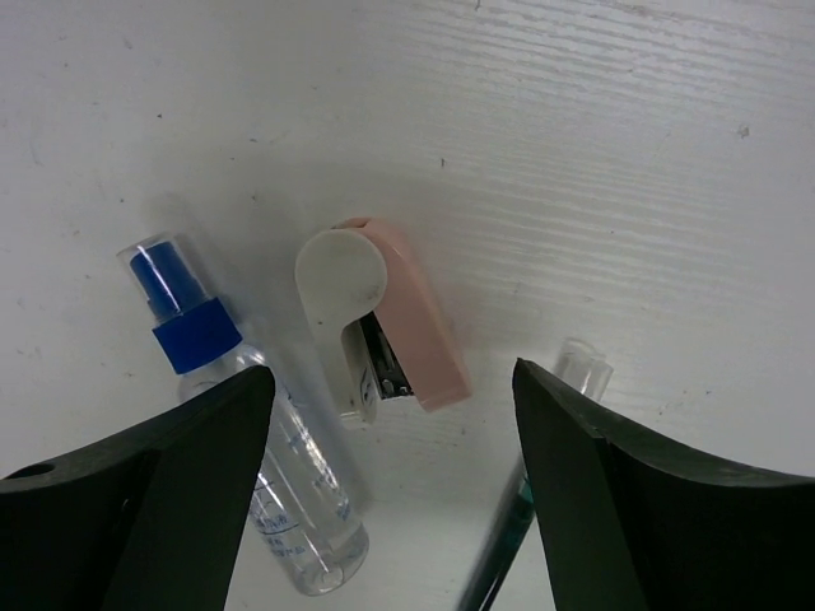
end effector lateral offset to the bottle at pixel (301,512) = left 3.1 centimetres
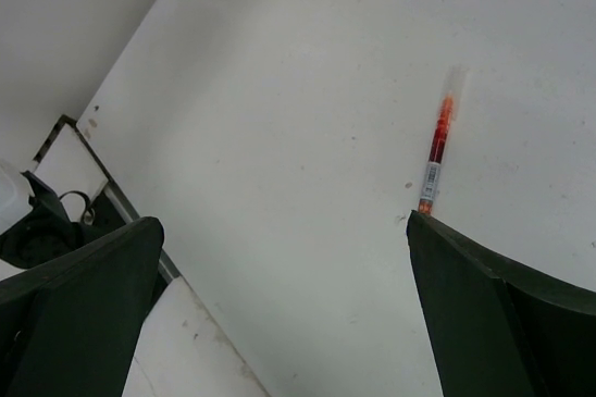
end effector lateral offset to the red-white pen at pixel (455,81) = right 13.4 centimetres
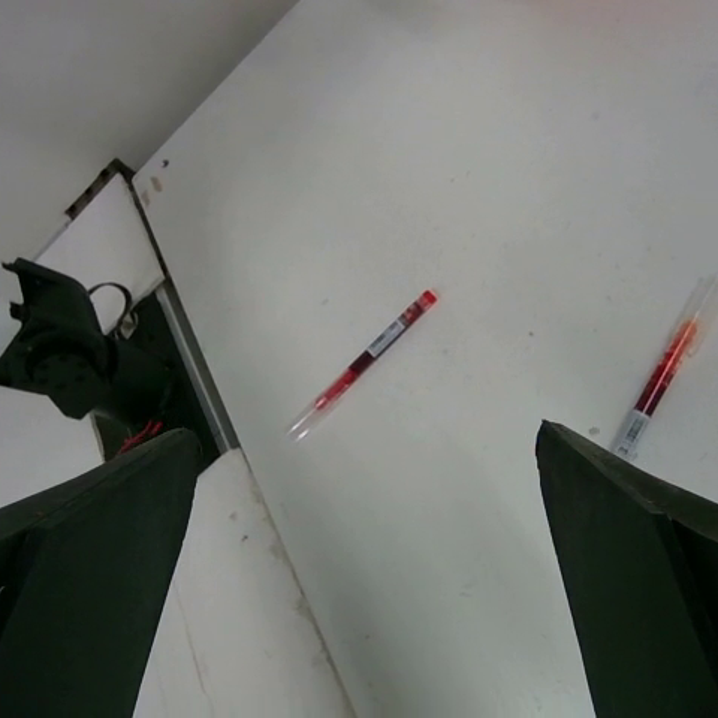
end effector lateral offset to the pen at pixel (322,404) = left 3.9 centimetres
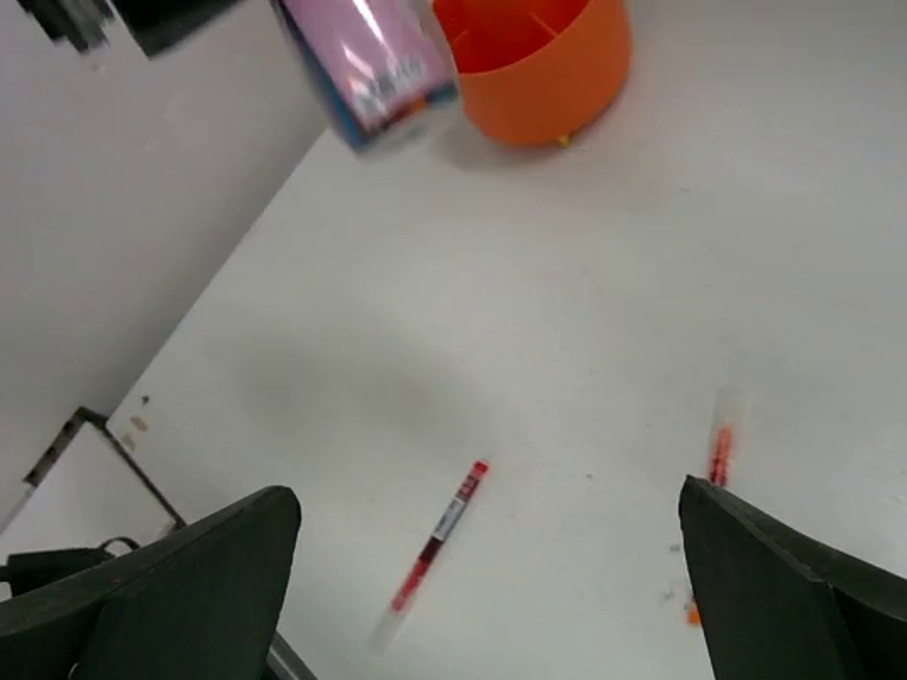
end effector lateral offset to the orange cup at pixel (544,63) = right 3.0 centimetres
